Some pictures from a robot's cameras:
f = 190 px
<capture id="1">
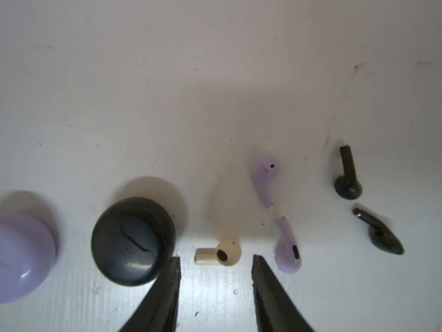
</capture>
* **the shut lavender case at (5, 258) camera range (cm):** 10
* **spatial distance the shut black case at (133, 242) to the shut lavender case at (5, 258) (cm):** 7
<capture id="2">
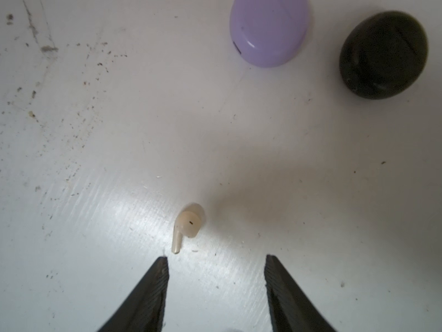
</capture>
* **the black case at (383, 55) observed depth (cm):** 11
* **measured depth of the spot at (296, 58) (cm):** 13
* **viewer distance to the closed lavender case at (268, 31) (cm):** 11
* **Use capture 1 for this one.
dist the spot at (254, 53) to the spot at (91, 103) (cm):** 11
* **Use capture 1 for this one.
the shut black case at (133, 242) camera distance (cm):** 11
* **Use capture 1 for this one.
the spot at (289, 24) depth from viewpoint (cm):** 12
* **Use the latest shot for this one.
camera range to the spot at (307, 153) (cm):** 14
